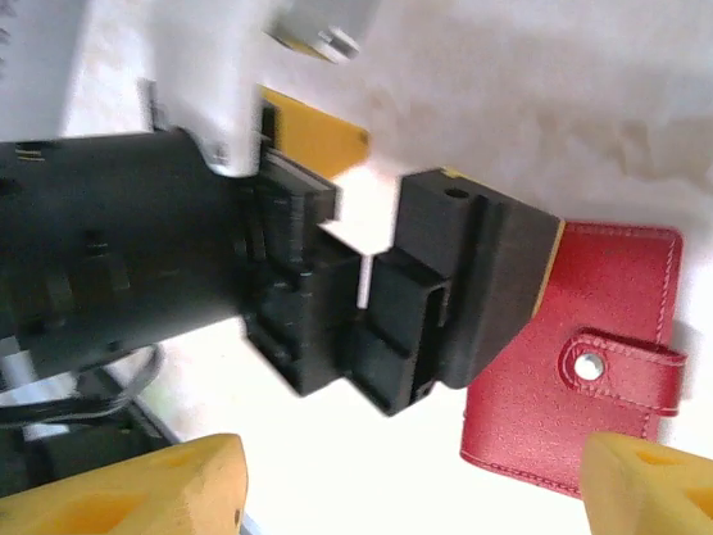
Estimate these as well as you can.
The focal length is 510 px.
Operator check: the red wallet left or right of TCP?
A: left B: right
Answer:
B: right
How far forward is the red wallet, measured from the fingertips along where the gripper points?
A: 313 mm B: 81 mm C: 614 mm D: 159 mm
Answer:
B: 81 mm
